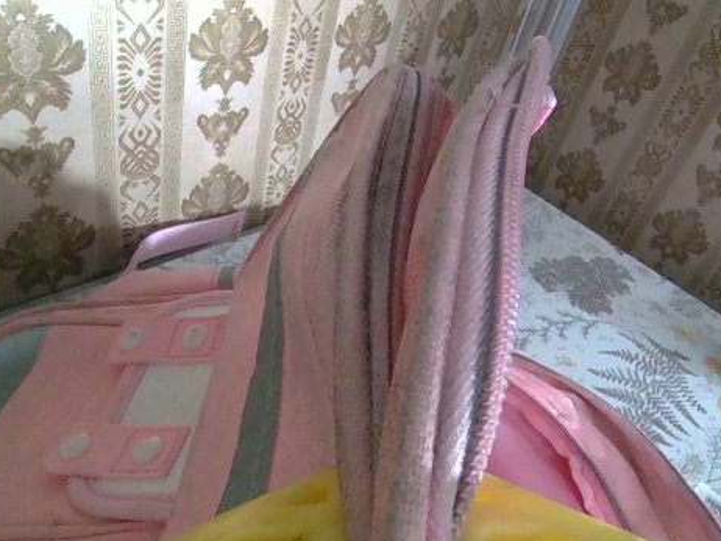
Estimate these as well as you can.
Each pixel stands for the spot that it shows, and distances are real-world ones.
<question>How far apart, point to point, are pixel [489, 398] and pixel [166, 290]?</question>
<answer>39.5 cm or so.</answer>
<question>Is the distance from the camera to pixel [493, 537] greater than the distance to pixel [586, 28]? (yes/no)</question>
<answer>No.</answer>
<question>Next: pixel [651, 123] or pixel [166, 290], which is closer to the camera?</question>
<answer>Closer: pixel [166, 290]</answer>
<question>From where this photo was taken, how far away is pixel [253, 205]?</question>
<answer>Pixel [253, 205] sits about 56.7 cm away.</answer>
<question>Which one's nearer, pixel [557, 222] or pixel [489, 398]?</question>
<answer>Pixel [489, 398], I think.</answer>
